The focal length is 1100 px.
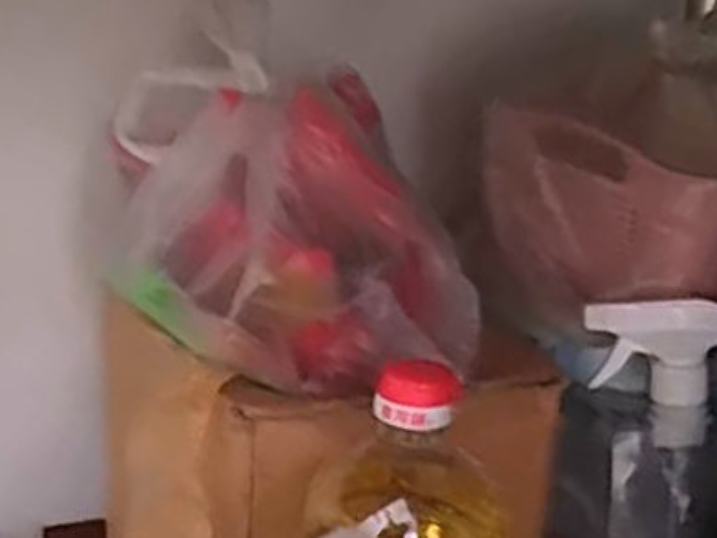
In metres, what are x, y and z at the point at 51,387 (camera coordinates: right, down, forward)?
(-0.253, 0.098, 0.893)

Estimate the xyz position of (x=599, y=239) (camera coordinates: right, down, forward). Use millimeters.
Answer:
(138, -16, 641)

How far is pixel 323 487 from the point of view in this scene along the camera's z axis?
49.2 centimetres

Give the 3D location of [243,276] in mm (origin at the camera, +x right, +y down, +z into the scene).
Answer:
(-55, 3, 524)

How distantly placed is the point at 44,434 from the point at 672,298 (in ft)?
1.733

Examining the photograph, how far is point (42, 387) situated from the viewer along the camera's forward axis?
34.95 inches

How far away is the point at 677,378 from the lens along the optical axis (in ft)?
2.022

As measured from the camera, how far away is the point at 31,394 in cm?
88.4

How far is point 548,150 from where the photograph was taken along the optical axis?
25.99 inches

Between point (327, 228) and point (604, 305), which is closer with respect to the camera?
point (327, 228)

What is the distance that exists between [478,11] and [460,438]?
42.2cm

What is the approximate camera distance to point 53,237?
2.807ft

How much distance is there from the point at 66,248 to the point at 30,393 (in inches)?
4.90

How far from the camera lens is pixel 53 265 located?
0.863 meters

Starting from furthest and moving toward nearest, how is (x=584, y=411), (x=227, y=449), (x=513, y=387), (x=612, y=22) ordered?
(x=612, y=22) → (x=584, y=411) → (x=513, y=387) → (x=227, y=449)

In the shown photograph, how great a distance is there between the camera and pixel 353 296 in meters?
0.553

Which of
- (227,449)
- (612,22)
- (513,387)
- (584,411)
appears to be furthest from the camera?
(612,22)

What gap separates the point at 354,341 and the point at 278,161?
3.99 inches

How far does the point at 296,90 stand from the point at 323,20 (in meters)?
0.281

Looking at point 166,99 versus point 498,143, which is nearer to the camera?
point 166,99

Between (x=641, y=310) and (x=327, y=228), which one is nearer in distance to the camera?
(x=327, y=228)

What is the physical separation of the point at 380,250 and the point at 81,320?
1.352ft

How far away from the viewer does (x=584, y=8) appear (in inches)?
34.77
